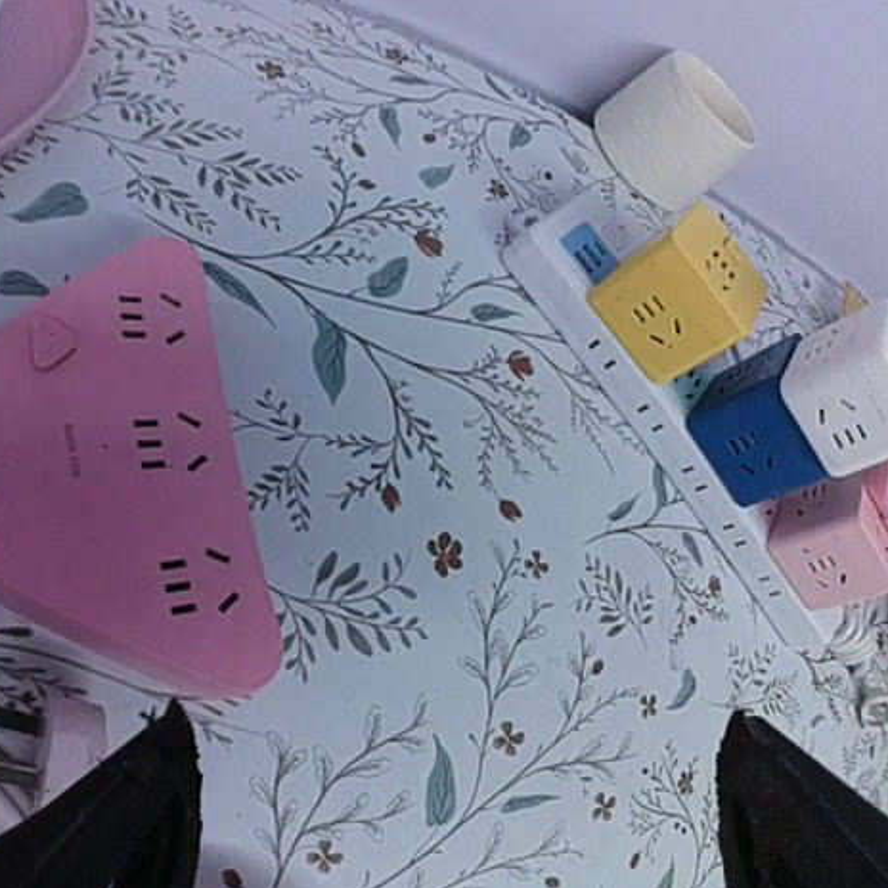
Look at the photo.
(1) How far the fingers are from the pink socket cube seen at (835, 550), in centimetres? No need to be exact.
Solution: Estimated at 28 centimetres.
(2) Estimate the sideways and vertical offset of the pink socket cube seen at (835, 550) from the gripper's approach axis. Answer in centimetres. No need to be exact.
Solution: Shift 20 centimetres to the right and 10 centimetres down.
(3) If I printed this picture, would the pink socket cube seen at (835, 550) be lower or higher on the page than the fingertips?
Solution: The pink socket cube seen at (835, 550) is higher in the picture.
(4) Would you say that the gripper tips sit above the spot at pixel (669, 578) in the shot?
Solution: No.
